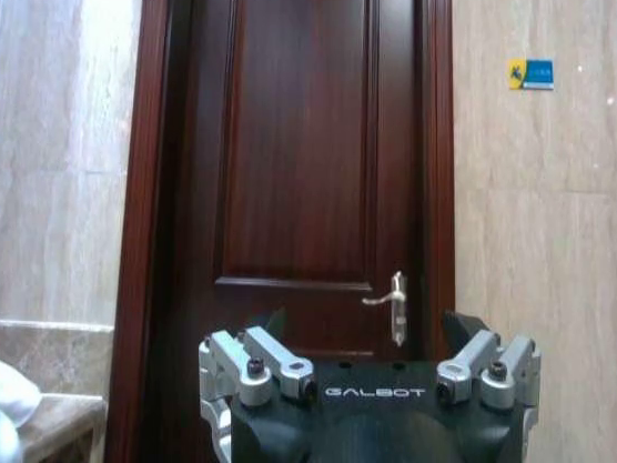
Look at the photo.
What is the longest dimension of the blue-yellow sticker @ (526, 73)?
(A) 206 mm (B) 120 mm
B
